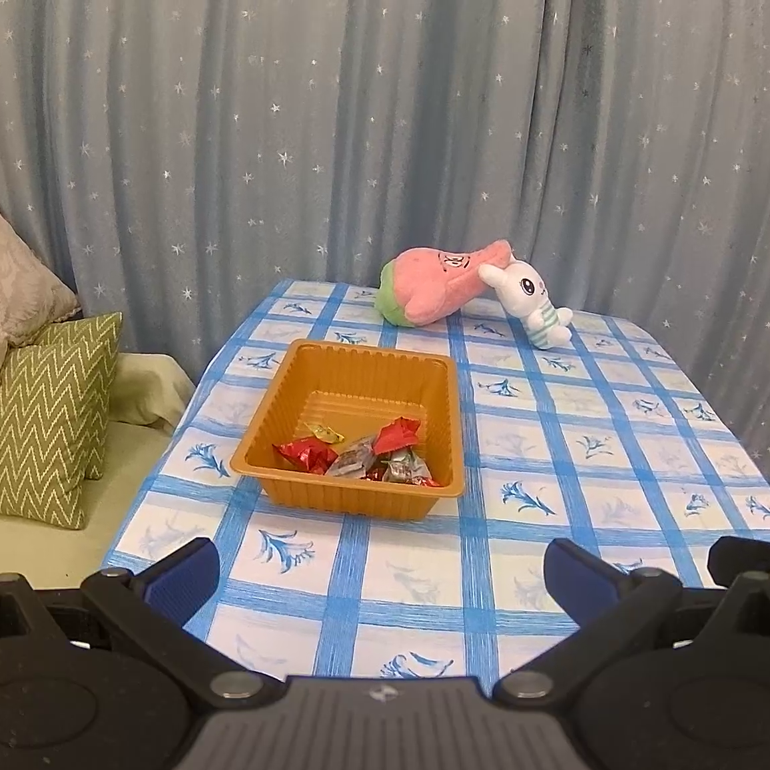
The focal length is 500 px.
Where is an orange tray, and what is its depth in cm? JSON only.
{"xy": [349, 389], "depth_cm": 65.4}
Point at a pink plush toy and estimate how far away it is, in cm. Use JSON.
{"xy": [427, 284], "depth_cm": 78.4}
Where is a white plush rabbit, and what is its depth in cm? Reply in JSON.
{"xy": [519, 287], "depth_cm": 76.2}
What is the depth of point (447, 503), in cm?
50.6
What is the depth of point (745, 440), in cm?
120.0
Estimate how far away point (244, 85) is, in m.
0.819
